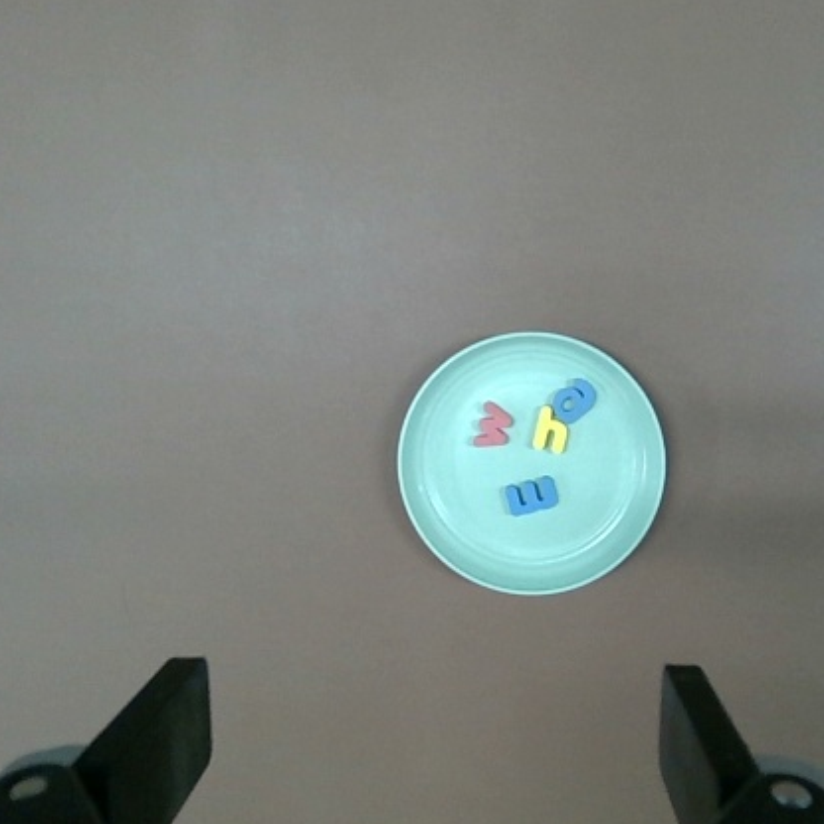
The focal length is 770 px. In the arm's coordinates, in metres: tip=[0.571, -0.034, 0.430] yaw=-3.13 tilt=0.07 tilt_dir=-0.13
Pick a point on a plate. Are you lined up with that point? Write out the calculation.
Plate: pixel (529, 458)
Spot straight below the gripper: (511, 448)
Error right in the image ≈ 0.014 m
Error up in the image ≈ -0.008 m
Image right, in the arm's axes = (cos(yaw), sin(yaw)) = (cos(-3.13), sin(-3.13)) = (-1.000, -0.012)
Image up, in the arm's axes = (-sin(yaw), cos(yaw)) = (0.012, -1.000)
Move = error right · image right + error up · image up = 0.014 · (-1.000, -0.012) + (-0.008) · (0.012, -1.000) = (-0.014, 0.008) m
New position = tip + move = (0.571, -0.034) + (-0.014, 0.008) = (0.557, -0.026) m
Distance to move = √((-0.014)² + 0.008²) = 0.016 m
Lined up (within 0.02 m)? 0.016 < 0.02, so yes
